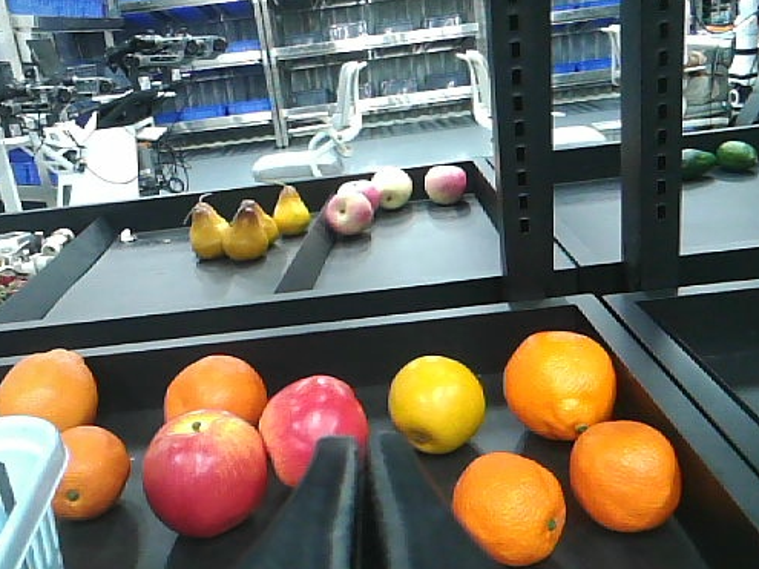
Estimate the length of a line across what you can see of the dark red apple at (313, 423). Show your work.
Actual span ~ 8.2 cm
Endpoints: (265, 448), (358, 401)
Span in the image = sqrt((358 - 265)**2 + (448 - 401)**2) = 104 px
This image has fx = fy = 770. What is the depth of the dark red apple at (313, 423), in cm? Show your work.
Distance from the camera = focal length * actual span / span in the image = 770 * 8.2 / 104 = 60.7 cm
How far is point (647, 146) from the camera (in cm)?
74.3
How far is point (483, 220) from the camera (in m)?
1.306
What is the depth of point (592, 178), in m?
1.480
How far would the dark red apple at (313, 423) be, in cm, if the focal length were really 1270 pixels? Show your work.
Distance from the camera = focal length * actual span / span in the image = 1270 * 8.2 / 104 = 100.1 cm
